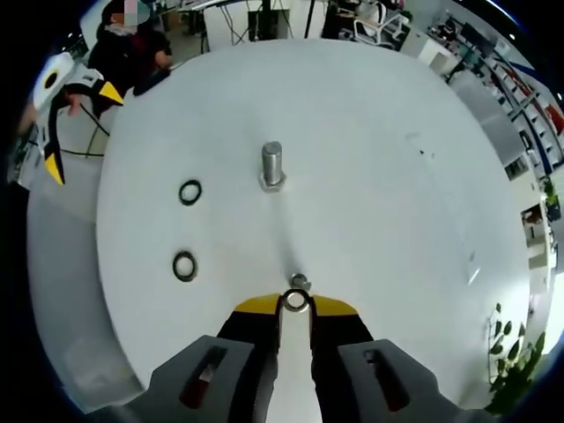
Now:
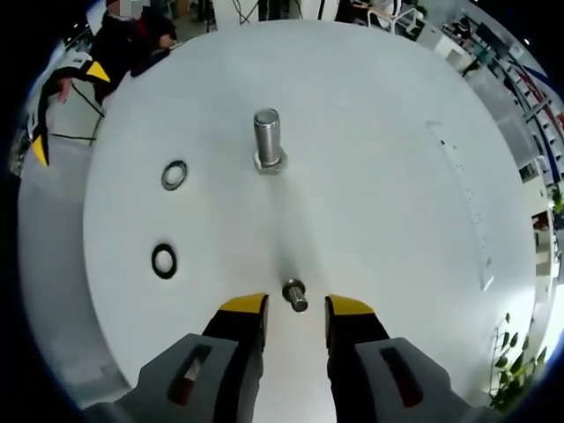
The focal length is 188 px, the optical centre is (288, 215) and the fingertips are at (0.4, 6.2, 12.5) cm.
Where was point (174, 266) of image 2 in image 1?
[194, 270]
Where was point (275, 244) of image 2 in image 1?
[280, 250]
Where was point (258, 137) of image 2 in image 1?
[265, 163]
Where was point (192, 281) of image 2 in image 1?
[211, 284]
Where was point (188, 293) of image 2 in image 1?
[207, 293]
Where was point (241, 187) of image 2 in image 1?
[248, 202]
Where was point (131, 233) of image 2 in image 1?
[150, 242]
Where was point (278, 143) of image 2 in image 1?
[280, 167]
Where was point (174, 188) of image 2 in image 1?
[190, 203]
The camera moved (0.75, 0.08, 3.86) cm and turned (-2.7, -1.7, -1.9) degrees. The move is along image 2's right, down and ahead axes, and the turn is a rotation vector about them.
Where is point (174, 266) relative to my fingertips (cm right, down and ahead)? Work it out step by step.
Same point in image 1: (194, 270)
Lens distortion: too large to triangulate
Estimated depth ≈ 15.2 cm
Right of the camera ≈ -11.0 cm
Down from the camera ≈ 4.9 cm
From the fingertips = (right, down, depth) − fingertips = (-11.0, 4.9, 15.2) − (0.4, 6.2, 12.5) = (-11.4, -1.3, 2.7) cm
Between the fingers? no
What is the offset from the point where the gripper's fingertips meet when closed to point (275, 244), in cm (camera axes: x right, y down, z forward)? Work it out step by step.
Same point in image 1: (280, 250)
Lens distortion: small
Without the rotation = (280, 250) rotated by (2.7, 1.7, 1.9) degrees = (285, 241)
Disparity in x = 285 − 275 = 10 px
Pixels from centre = 285 − 288 = -3 px
Depth = (focal length × move right − pixels from centre × move ahead) ÷ disparity = (188 × 0.75 − (-3) × 3.86) ÷ 10 = (141 − (-11.58)) ÷ 10 = 152.58 ÷ 10 = 15.3 cm
Right of the camera = (x − centre x) × depth ÷ focal length = (275 − 288) × 15.3 ÷ 188 = -1.1 cm
Down from the camera = (y − centre y) × depth ÷ focal length = (244 − 215) × 15.3 ÷ 188 = 2.4 cm
From the fingertips = (right, down, depth) − fingertips = (-1.1, 2.4, 15.3) − (0.4, 6.2, 12.5) = (-1.5, -3.8, 2.8) cm
Between the fingers? no
